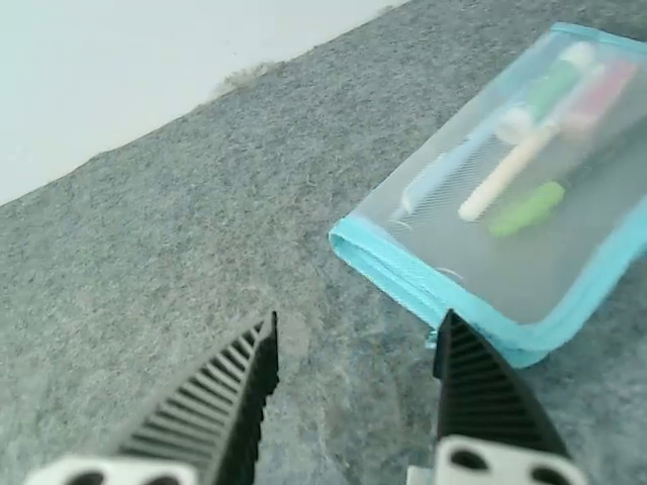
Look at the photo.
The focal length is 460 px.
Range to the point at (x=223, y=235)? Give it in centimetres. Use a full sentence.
The depth of the point at (x=223, y=235) is 27.4 cm.

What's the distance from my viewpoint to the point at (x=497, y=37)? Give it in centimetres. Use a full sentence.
From the look of it, the point at (x=497, y=37) is 29.1 cm from the camera.

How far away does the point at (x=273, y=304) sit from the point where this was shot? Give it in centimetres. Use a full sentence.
The image puts the point at (x=273, y=304) at a depth of 23.6 cm.

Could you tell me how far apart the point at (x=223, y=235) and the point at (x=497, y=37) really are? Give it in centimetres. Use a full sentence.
The direct distance between the point at (x=223, y=235) and the point at (x=497, y=37) works out to 21.3 cm.

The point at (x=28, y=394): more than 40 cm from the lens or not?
Nope.

